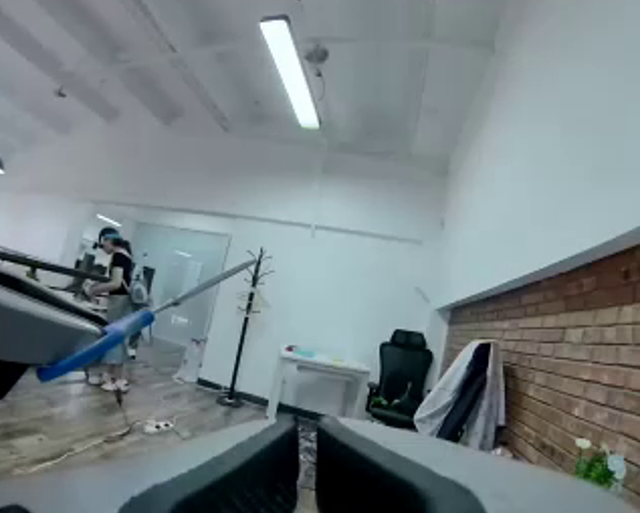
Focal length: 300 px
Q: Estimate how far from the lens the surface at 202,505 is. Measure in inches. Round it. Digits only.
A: 2
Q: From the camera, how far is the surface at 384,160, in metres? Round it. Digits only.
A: 3.76
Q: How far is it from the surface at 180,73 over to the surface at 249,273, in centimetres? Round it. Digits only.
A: 249
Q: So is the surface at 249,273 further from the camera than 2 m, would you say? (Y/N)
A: Y.
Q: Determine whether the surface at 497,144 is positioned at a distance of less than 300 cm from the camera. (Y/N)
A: Y.
